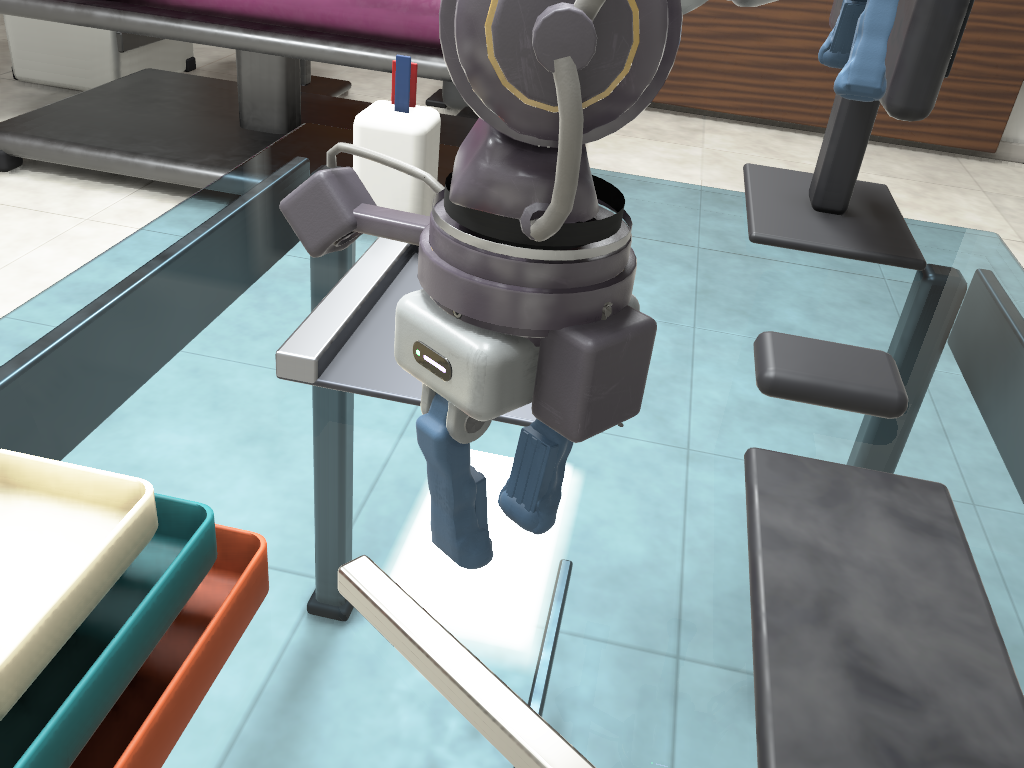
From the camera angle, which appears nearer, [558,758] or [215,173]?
[558,758]

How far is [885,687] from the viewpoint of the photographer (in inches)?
16.80

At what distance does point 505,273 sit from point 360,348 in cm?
39.7

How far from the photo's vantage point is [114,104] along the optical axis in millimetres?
3236

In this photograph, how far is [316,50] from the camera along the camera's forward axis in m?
2.69

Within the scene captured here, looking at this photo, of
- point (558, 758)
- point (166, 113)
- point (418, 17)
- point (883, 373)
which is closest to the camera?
point (558, 758)

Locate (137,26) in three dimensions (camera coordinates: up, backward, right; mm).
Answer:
(1091, -2758, -1143)

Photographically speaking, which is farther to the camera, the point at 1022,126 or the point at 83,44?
the point at 1022,126

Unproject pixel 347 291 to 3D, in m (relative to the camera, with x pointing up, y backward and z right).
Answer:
(0.070, -0.681, -0.124)

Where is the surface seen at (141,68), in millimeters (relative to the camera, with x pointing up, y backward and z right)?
(1341, -3842, -1575)

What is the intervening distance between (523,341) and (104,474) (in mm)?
215

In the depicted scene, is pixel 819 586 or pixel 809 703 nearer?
pixel 809 703

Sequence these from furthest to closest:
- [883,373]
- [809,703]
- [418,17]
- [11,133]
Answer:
[11,133]
[418,17]
[883,373]
[809,703]

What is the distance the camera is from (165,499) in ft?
1.35

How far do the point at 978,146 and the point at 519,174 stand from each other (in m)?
4.65

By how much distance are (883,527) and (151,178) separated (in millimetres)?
2773

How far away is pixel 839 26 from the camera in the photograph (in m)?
0.53

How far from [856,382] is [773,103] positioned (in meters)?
4.00

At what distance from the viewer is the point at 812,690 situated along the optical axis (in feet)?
1.38

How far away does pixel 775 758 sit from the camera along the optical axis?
38.7cm

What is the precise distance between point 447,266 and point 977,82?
4.57 metres

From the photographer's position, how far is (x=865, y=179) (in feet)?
12.58

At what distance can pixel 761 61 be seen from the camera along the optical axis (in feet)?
13.84
